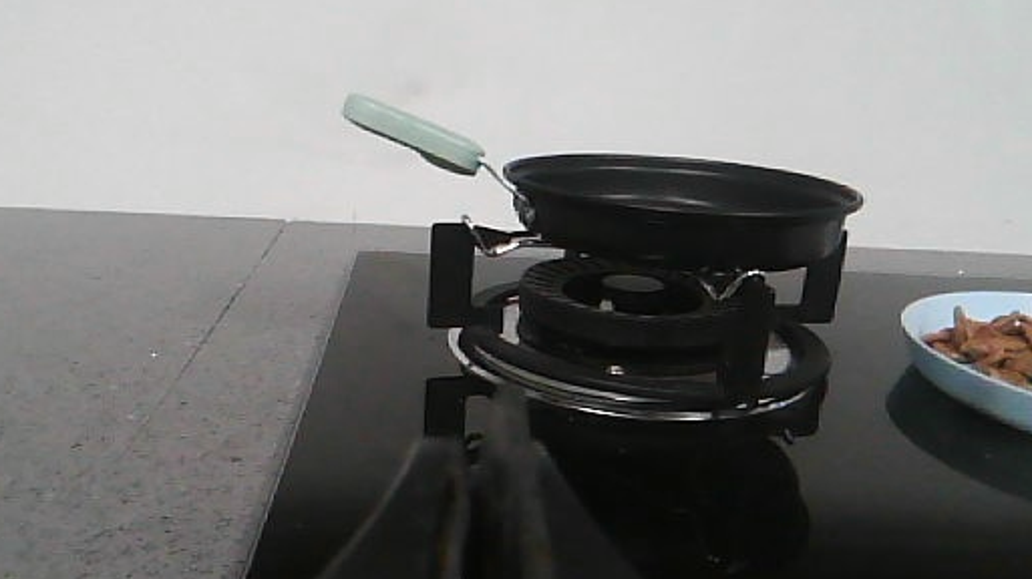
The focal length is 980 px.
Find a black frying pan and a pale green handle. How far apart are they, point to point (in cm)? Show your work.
Black frying pan: at (695, 214), depth ≈ 38.5 cm
Pale green handle: at (449, 149), depth ≈ 42.2 cm
Difference in the image plane ≈ 10.2 cm
Depth difference = 42.2 - 38.5 = 3.7 cm
Distance = √(difference in the image plane² + depth difference²) = √(10.2² + 3.7²) = 10.9 cm
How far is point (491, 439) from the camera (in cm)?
12.6
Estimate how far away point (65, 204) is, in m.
0.73
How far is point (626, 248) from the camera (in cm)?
40.0
